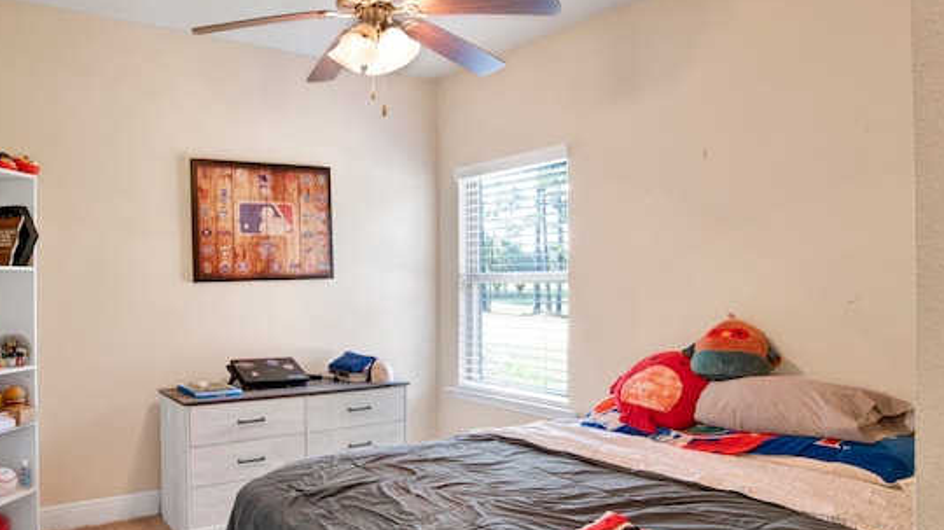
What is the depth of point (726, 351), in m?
2.660
